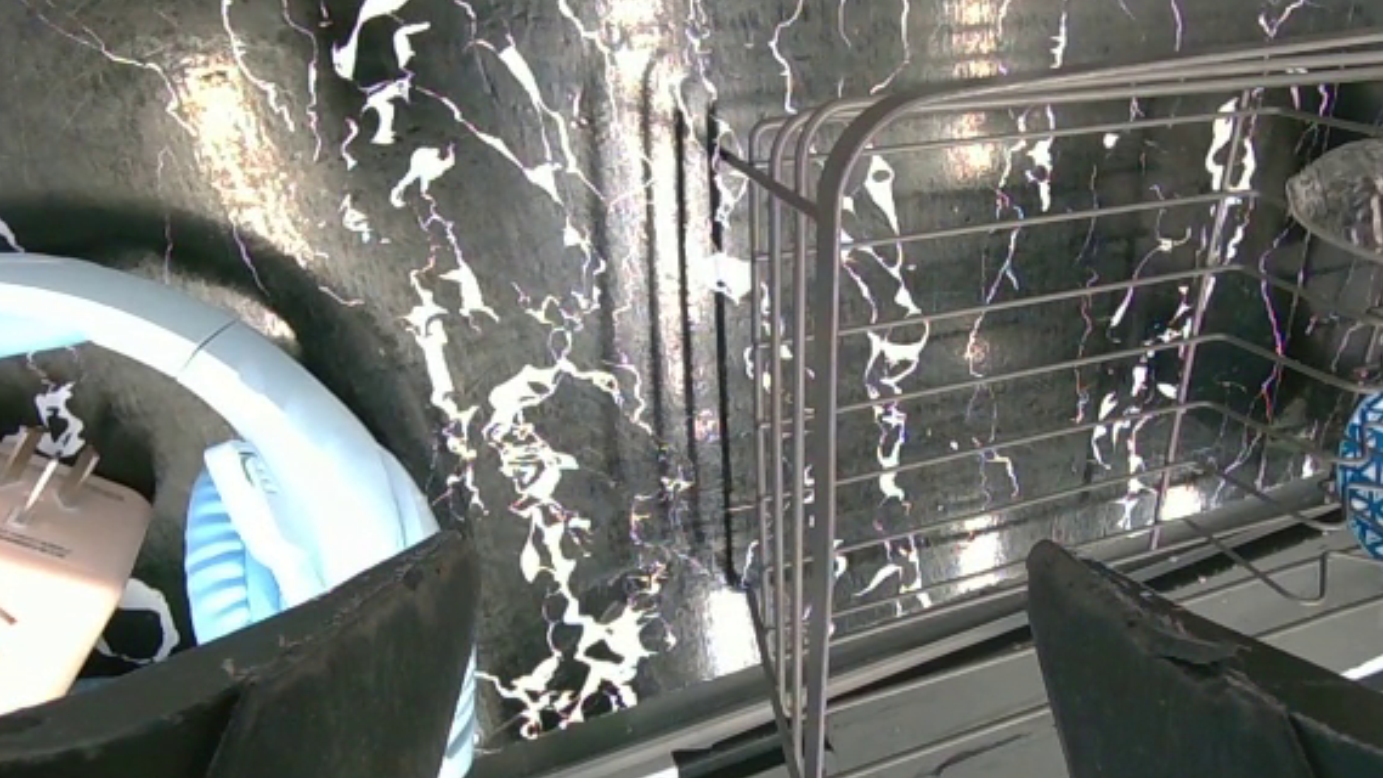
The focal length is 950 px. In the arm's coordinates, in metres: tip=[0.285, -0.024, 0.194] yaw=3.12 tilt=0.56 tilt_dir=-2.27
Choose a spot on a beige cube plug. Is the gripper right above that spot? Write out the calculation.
Beige cube plug: at (66, 531)
Spot straight below the gripper: (554, 265)
Error right in the image ≈ -0.139 m
Error up in the image ≈ -0.051 m
Image right, in the arm's axes = (cos(yaw), sin(yaw)) = (cos(3.12), sin(3.12)) = (-1.000, 0.022)
Image up, in the arm's axes = (-sin(yaw), cos(yaw)) = (-0.022, -1.000)
Move = error right × image right + error up × image up = -0.139 × (-1.000, 0.022) + (-0.051) × (-0.022, -1.000) = (0.140, 0.048) m
Target = tip + move = (0.285, -0.024) + (0.140, 0.048) = (0.425, 0.024) m
Length of the move = √(0.140² + 0.048²) = 0.148 m
Lined up (within 0.02 m)? 0.148 ≥ 0.02, so no
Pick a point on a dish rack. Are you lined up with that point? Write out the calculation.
Dish rack: at (1048, 314)
Spot straight below the gripper: (554, 265)
Error right in the image ≈ 0.196 m
Error up in the image ≈ -0.037 m
Image right, in the arm's axes = (cos(yaw), sin(yaw)) = (cos(3.12), sin(3.12)) = (-1.000, 0.022)
Image up, in the arm's axes = (-sin(yaw), cos(yaw)) = (-0.022, -1.000)
Move = error right × image right + error up × image up = 0.196 × (-1.000, 0.022) + (-0.037) × (-0.022, -1.000) = (-0.195, 0.041) m
Target = tip + move = (0.285, -0.024) + (-0.195, 0.041) = (0.090, 0.017) m
Length of the move = √((-0.195)² + 0.041²) = 0.199 m
Lined up (within 0.02 m)? 0.199 ≥ 0.02, so no
